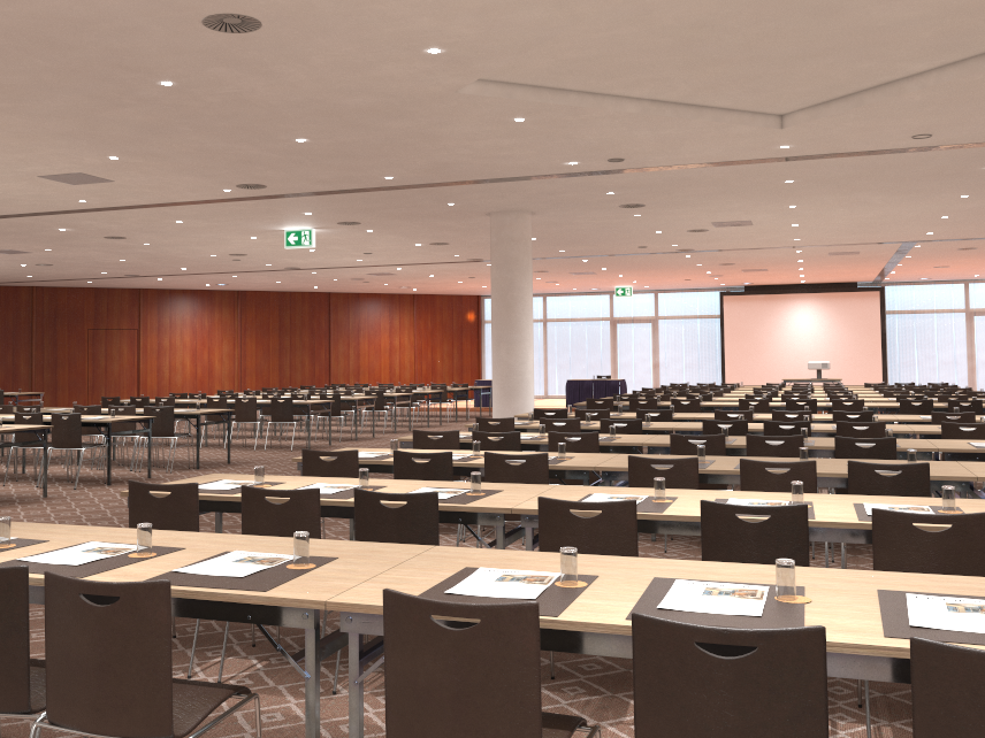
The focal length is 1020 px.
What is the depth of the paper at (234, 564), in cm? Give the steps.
Edges: (173, 570), (293, 556)
Physical size ≈ 42.6 cm
Size in pixels = √((293 - 173)² + (570 - 556)²) = 121 px
Depth = focal length × physical size / size in pixels = 1020 × 42.6 / 121 = 359.1 cm
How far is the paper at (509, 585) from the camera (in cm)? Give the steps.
Edges: (445, 591), (559, 574)
Physical size ≈ 37.0 cm
Size in pixels = √((559 - 445)² + (591 - 574)²) = 115 px
Depth = focal length × physical size / size in pixels = 1020 × 37.0 / 115 = 328.2 cm
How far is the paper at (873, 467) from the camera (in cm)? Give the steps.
Edges: (847, 467), (893, 464)
Physical size ≈ 29.9 cm
Size in pixels = √((893 - 847)² + (467 - 464)²) = 46 px
Depth = focal length × physical size / size in pixels = 1020 × 29.9 / 46 = 663.0 cm
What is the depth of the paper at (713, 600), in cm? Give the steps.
Edges: (666, 593), (765, 602)
Physical size ≈ 29.6 cm
Size in pixels = √((765 - 666)² + (602 - 593)²) = 99 px
Depth = focal length × physical size / size in pixels = 1020 × 29.6 / 99 = 305.0 cm
